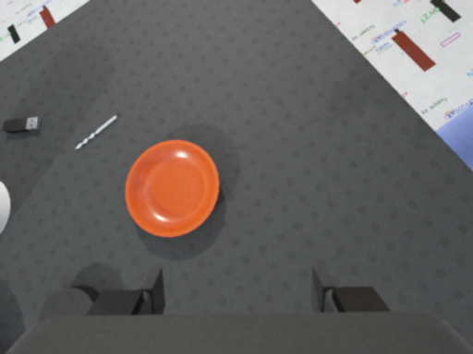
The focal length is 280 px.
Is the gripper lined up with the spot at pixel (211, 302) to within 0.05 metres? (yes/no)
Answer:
No.
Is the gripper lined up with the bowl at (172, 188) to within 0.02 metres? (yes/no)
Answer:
No.
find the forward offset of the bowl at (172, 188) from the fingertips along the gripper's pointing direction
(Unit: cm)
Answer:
11.8 centimetres.
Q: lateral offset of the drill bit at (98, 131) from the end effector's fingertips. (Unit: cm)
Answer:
Left by 13.7 centimetres.
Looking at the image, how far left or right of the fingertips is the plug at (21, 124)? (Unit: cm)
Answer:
Left by 22.2 centimetres.
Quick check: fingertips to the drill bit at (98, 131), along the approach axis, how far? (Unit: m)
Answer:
0.159 metres.
